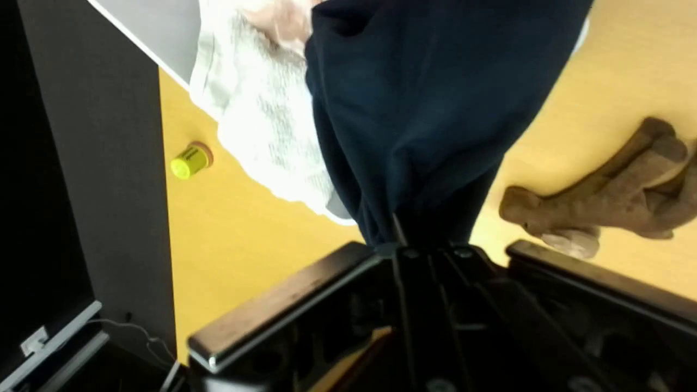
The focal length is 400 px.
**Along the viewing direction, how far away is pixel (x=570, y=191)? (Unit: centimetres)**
48.9cm

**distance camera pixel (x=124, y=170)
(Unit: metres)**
1.935m

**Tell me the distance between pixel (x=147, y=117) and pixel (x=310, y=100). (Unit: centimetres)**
159.2cm

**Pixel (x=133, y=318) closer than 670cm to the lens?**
yes

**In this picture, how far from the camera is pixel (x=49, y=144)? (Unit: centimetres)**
204.1cm

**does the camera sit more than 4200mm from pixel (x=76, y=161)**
no

